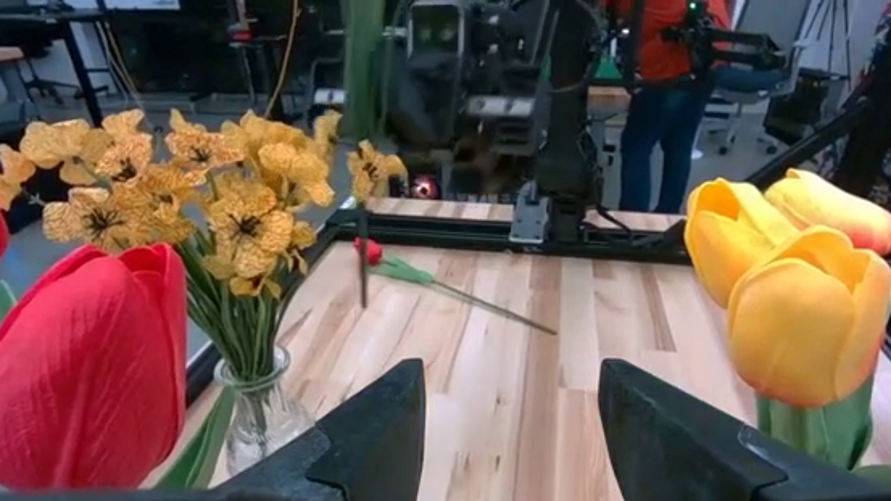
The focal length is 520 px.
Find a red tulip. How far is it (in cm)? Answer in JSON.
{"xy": [70, 403], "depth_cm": 8.0}
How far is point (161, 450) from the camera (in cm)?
9.6
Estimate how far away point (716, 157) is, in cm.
388.5
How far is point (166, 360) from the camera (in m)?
0.092
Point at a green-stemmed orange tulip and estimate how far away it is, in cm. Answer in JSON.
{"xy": [811, 298], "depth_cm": 10.2}
